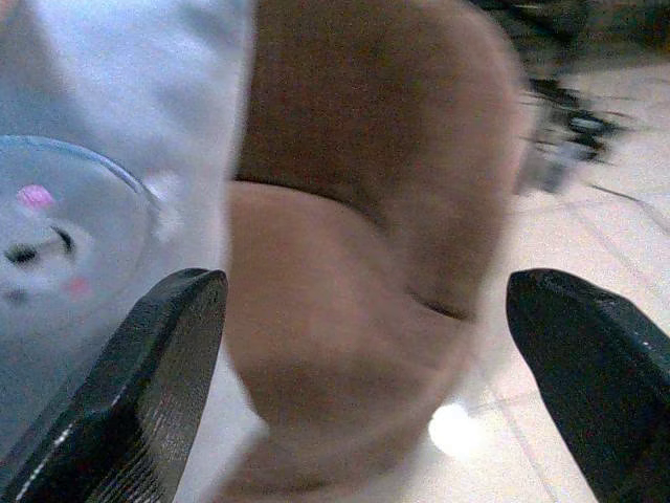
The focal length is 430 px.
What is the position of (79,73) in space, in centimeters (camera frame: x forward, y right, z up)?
(12.5, -7.5, 5.1)

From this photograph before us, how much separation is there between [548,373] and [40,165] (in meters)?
0.137

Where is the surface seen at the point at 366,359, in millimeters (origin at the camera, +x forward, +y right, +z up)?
(559, 45, -148)

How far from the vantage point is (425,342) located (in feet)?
1.936

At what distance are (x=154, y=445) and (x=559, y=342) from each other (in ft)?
0.247

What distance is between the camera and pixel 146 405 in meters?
0.061

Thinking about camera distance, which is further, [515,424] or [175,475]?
[515,424]

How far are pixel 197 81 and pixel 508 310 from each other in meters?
0.128

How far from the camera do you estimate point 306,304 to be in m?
0.599

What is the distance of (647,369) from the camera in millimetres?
63

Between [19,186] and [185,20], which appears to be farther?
[185,20]

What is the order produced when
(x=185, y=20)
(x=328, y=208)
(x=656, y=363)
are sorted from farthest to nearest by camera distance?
(x=328, y=208)
(x=185, y=20)
(x=656, y=363)

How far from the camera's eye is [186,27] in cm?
14.6

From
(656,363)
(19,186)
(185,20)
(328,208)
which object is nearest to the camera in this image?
(656,363)

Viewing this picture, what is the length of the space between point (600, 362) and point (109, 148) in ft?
0.451

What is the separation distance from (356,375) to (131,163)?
46.1 cm

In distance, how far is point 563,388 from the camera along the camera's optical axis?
0.271 ft

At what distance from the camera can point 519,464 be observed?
2.637 feet

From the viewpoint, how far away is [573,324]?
0.259 ft

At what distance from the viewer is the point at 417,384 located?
1.817ft

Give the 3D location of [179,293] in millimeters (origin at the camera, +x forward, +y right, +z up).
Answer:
(80, -29, -9)

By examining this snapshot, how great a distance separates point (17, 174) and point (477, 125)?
1.649 feet

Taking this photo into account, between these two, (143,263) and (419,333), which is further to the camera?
(419,333)
